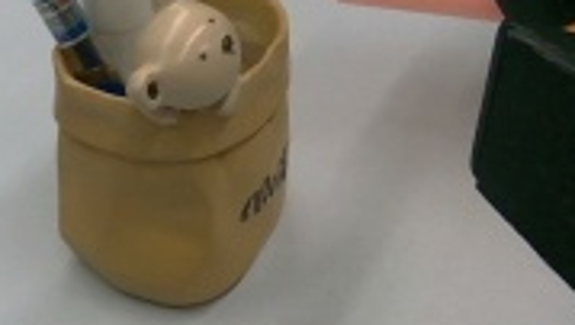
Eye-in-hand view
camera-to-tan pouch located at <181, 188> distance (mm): 196
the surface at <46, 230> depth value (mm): 248
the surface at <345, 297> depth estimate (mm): 236
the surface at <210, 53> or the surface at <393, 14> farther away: surface at <393, 14>
